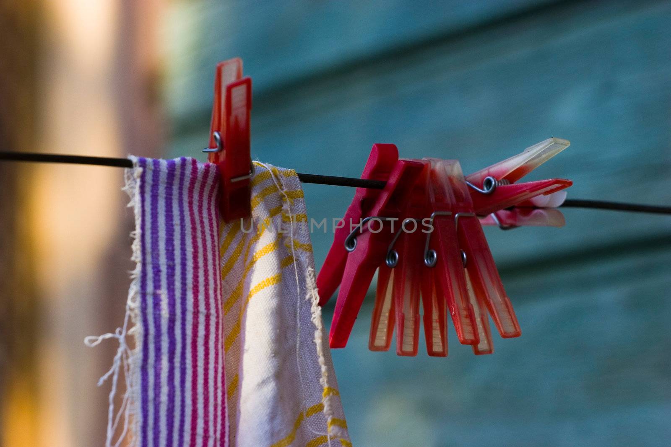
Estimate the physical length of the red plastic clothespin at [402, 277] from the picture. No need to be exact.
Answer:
Roughly 3 inches at its longest.
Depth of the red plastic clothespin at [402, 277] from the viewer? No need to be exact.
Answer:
About 14 inches.
